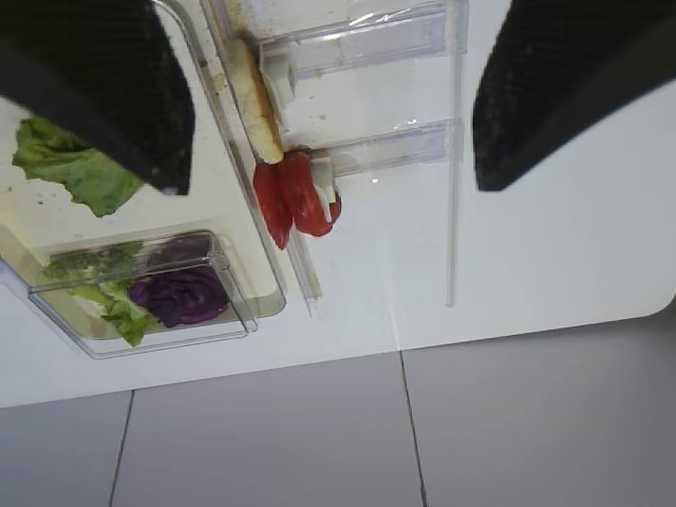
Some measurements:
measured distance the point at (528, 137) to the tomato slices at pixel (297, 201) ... 355 millimetres
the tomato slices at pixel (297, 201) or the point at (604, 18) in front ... the point at (604, 18)
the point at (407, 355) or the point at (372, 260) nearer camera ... the point at (372, 260)
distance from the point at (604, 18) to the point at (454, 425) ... 657 millimetres
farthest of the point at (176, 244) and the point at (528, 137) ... the point at (176, 244)
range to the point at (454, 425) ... 672 millimetres
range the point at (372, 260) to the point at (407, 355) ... 215 millimetres
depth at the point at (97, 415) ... 756 millimetres
